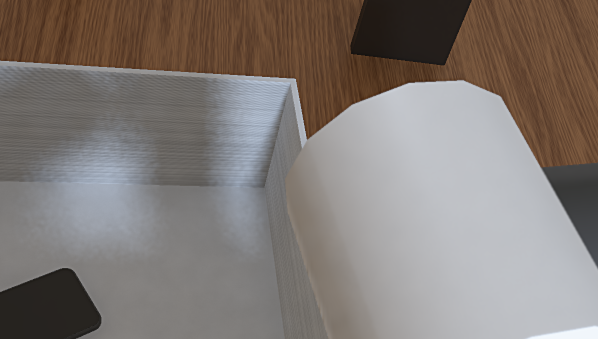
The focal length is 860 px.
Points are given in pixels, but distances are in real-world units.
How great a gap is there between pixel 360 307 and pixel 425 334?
2.6cm

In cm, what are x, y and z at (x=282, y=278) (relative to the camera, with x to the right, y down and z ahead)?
(-1.7, 11.3, 89.6)

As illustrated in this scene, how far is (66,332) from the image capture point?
2.720ft

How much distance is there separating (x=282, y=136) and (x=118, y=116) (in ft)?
0.555

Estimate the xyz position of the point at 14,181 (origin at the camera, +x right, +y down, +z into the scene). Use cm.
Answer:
(-30.5, 1.3, 94.6)

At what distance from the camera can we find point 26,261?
2.895 feet

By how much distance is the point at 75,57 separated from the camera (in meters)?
2.337

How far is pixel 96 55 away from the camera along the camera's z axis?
7.736ft

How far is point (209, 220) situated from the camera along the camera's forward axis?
96.1cm

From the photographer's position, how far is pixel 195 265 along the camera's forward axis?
3.010ft

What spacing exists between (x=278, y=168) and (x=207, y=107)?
101mm

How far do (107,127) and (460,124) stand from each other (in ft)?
2.222

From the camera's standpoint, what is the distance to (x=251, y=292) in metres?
0.908

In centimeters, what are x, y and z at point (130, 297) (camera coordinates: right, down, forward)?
(-16.9, 12.9, 87.7)

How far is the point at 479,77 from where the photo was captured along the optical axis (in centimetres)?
262.1

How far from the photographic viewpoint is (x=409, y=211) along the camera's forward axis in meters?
0.254
